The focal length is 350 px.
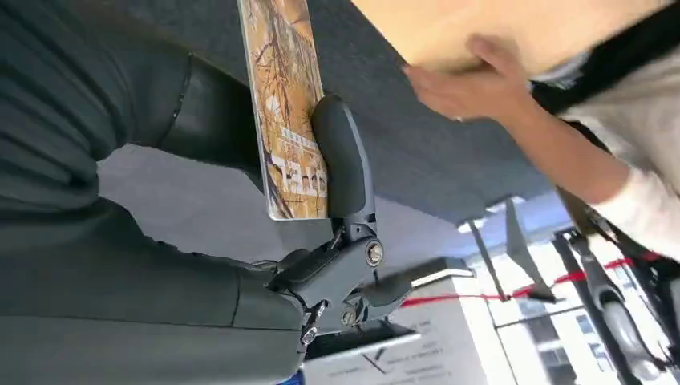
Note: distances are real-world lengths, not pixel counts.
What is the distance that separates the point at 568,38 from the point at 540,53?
1.33 inches

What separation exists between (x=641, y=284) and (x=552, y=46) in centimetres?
158.1

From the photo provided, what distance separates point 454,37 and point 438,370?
5142 mm

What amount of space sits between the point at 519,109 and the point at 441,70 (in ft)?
0.361

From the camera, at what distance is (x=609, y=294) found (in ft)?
4.770

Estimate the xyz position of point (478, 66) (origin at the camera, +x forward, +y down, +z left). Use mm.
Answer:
(441, -164, -176)

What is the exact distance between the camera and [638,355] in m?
1.357

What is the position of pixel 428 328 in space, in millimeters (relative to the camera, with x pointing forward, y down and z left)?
(4950, 1912, -1260)

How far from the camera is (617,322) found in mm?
1419

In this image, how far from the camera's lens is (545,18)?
398 mm

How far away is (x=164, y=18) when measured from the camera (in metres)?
1.091

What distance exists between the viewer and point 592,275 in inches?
59.31

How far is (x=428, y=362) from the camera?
15.625ft

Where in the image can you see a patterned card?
(287, 103)

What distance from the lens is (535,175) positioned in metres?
2.860
